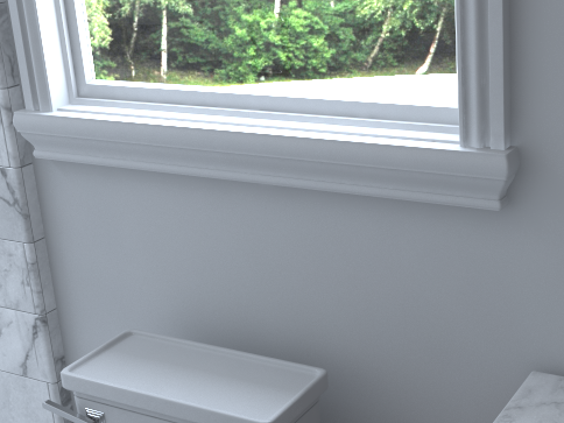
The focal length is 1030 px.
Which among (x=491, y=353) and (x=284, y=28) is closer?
(x=491, y=353)

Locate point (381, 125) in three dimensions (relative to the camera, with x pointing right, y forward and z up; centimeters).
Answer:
(16, 169, 14)

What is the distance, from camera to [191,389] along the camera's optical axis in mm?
1766

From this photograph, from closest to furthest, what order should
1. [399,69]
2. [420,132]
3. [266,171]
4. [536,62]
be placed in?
[536,62]
[420,132]
[266,171]
[399,69]

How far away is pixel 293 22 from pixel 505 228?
40.4 feet

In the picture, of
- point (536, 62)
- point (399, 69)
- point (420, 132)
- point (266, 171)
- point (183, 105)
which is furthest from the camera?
point (399, 69)

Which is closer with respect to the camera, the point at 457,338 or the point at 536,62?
the point at 536,62

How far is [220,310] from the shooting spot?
1.98 metres

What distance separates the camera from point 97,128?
6.33 feet

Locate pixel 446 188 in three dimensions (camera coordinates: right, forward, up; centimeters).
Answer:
(26, 160, 4)

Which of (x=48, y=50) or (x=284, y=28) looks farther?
(x=284, y=28)

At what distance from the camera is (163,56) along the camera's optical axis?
45.5ft

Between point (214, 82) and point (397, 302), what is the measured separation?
1231 centimetres

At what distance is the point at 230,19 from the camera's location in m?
13.7

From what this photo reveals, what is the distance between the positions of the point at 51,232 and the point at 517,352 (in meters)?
1.01

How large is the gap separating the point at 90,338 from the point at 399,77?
44.0 inches

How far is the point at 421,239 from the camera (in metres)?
1.69

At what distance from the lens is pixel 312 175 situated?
5.67 feet

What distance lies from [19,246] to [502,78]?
3.70 ft

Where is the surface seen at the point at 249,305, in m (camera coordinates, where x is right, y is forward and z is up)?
(-0.06, 1.93, -0.18)

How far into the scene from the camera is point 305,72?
45.1ft

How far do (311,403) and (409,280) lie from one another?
0.27 meters

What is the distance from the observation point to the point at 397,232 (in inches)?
67.2
